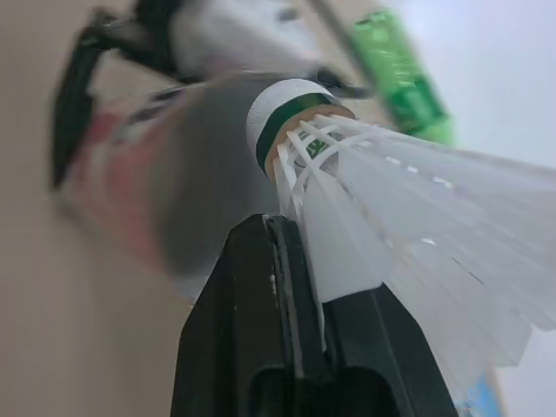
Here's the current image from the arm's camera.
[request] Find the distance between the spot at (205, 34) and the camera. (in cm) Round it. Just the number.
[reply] 16
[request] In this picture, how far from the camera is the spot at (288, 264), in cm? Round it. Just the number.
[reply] 7
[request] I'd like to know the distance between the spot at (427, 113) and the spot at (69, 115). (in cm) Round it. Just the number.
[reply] 47
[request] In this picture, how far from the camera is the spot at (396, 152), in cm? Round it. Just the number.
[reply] 9
